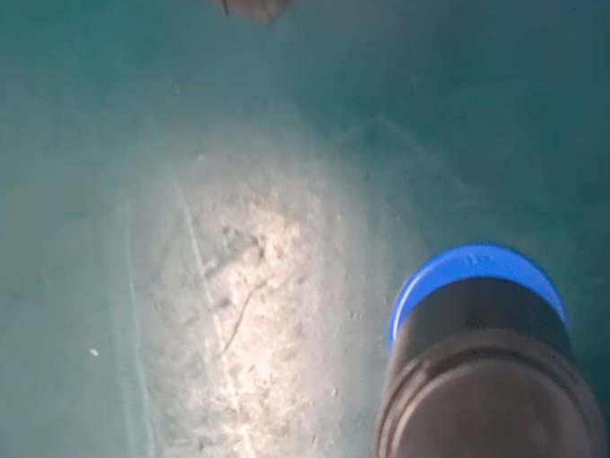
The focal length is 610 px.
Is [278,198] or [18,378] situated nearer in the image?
[278,198]

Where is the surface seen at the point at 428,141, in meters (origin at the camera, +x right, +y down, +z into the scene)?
(0.043, -0.028, 0.204)

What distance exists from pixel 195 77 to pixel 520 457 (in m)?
0.201

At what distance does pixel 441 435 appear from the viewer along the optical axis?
0.073m

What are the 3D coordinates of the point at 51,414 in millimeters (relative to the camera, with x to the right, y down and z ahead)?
(-78, 57, 233)

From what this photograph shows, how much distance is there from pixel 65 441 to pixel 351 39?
0.159 metres

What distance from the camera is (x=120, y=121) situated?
25.1 cm

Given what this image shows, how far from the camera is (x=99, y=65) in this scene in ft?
0.854

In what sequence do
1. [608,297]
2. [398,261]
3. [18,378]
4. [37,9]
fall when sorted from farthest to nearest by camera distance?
[37,9] → [18,378] → [398,261] → [608,297]

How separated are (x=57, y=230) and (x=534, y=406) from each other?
0.212 metres

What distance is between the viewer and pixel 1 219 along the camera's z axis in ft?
0.850

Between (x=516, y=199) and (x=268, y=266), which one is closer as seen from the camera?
(x=516, y=199)

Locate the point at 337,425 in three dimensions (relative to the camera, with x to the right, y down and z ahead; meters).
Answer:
(0.012, 0.057, 0.195)

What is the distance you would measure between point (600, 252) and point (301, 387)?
4.07 inches

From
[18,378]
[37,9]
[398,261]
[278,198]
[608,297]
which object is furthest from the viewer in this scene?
[37,9]

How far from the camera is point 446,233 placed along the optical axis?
0.637ft

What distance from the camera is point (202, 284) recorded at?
22.3cm

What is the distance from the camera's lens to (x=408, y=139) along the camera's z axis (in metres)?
0.207

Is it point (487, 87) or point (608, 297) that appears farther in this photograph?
point (487, 87)

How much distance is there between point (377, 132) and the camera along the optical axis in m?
0.211

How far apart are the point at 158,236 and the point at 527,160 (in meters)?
0.131

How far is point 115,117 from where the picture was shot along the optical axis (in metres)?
0.252

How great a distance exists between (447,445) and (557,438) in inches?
0.53
